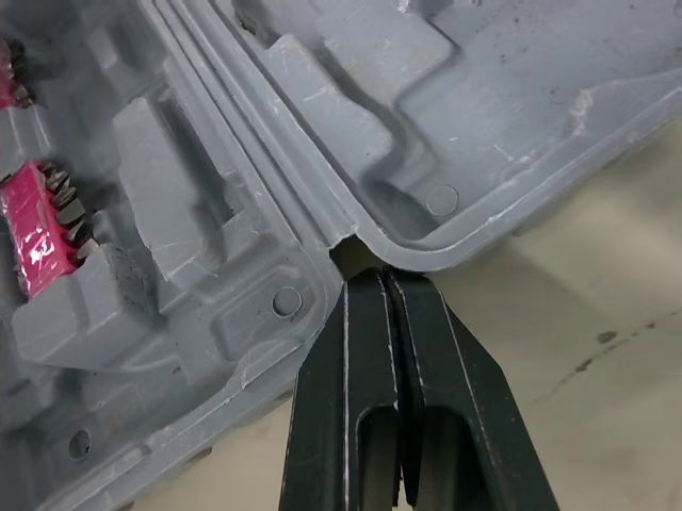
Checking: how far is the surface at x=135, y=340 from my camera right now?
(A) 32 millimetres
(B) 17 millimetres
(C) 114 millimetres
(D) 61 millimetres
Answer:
C
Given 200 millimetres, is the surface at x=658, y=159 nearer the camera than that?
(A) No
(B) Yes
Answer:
B
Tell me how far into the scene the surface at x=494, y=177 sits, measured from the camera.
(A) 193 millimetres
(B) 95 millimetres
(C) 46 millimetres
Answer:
B
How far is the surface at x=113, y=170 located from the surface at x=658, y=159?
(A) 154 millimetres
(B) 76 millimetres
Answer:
A
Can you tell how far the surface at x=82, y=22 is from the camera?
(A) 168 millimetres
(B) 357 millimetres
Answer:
A
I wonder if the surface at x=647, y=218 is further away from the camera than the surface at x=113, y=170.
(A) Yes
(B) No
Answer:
B
